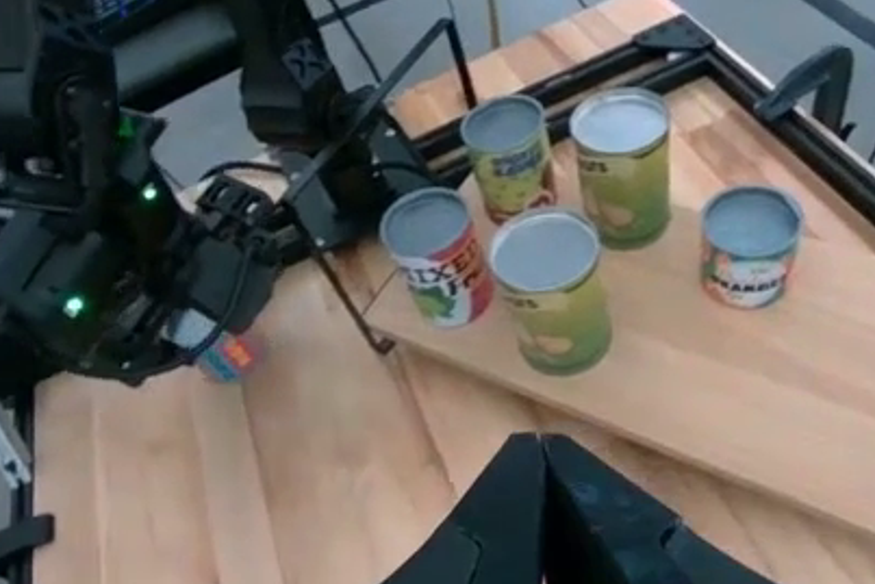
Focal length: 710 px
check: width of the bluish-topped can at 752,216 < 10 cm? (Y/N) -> Y.
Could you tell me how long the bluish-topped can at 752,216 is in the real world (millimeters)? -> I make the bluish-topped can at 752,216 about 81 mm.
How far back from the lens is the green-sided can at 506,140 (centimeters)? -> About 52.6 cm from the camera.
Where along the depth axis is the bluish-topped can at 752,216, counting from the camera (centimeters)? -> Roughly 47.0 cm.
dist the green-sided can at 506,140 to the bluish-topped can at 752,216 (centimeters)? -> About 18.3 cm, straight-line.
